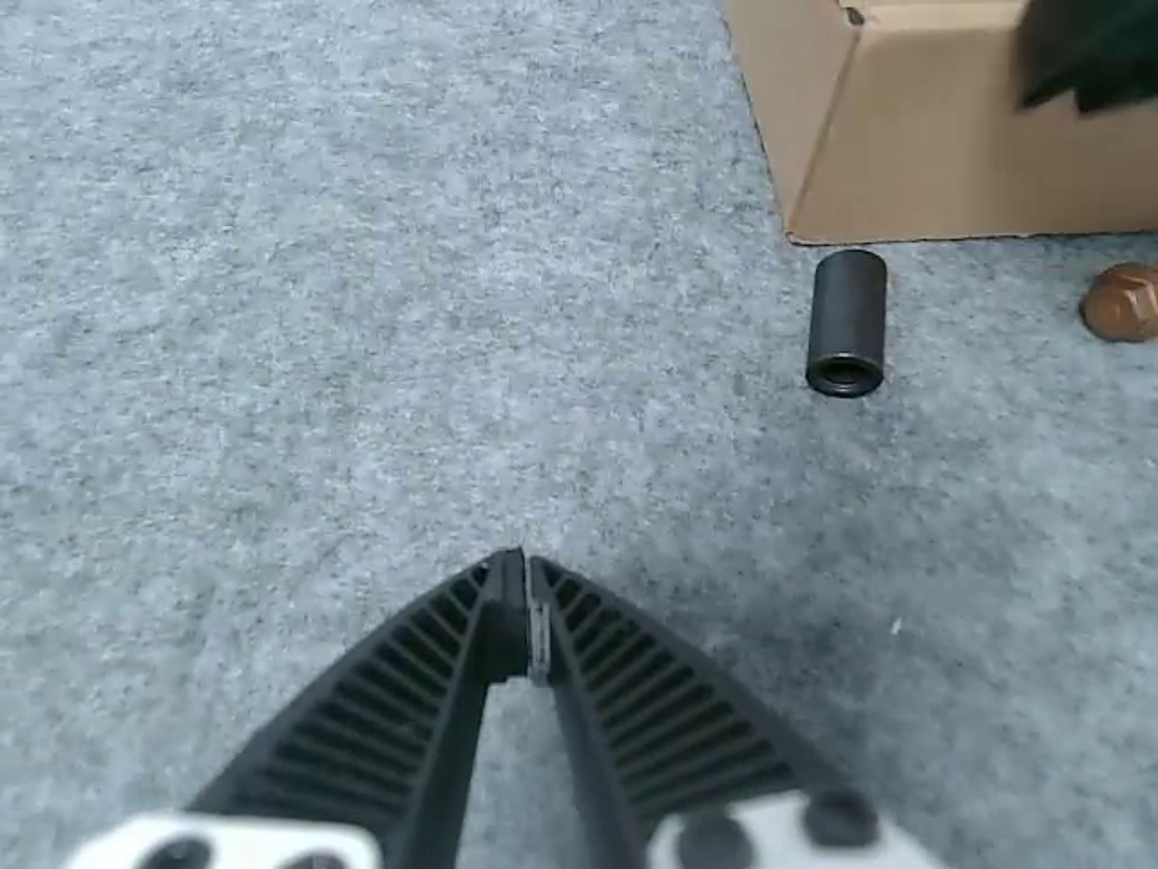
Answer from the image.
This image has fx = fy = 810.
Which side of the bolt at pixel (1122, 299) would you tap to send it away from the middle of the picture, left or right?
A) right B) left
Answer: B)
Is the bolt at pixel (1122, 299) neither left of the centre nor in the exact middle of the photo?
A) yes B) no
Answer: A)
